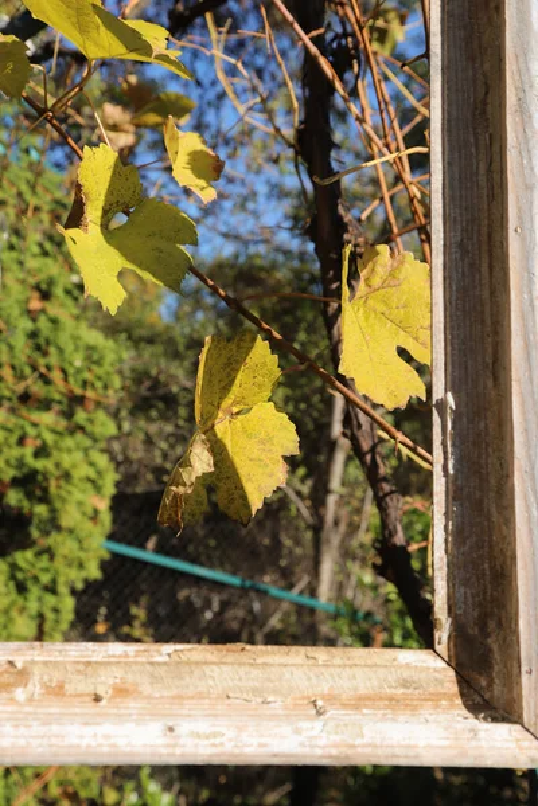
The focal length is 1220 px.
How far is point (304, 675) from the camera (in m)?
0.693
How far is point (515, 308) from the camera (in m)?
0.734
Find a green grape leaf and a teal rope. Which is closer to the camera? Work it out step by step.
Green grape leaf: pixel (238, 427), depth ≈ 79.6 cm
Teal rope: pixel (229, 580), depth ≈ 347.5 cm
Comparison: 79.6 < 347.5
Closer to the camera: green grape leaf
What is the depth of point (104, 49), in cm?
74.3
